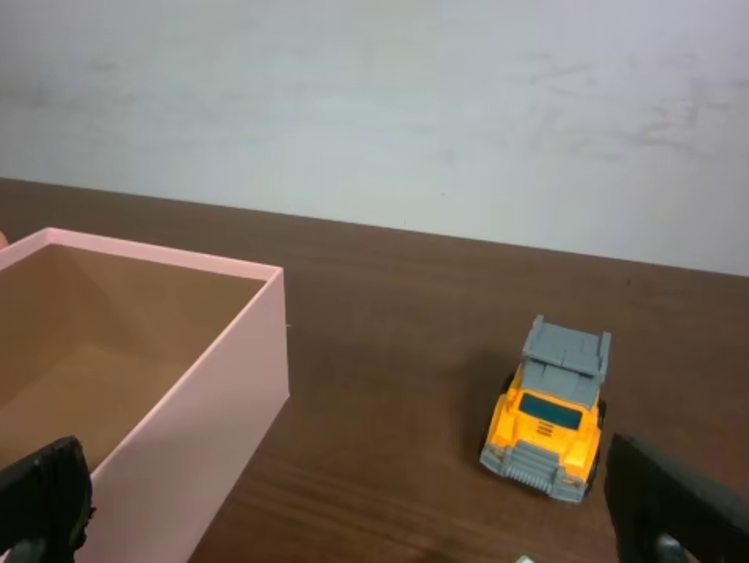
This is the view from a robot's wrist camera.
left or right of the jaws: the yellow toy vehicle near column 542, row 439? right
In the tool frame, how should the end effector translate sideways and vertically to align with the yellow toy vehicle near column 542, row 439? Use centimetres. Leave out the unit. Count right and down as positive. (11.3, 12.3)
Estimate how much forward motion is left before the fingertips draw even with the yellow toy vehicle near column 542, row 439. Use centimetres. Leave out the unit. 14.3
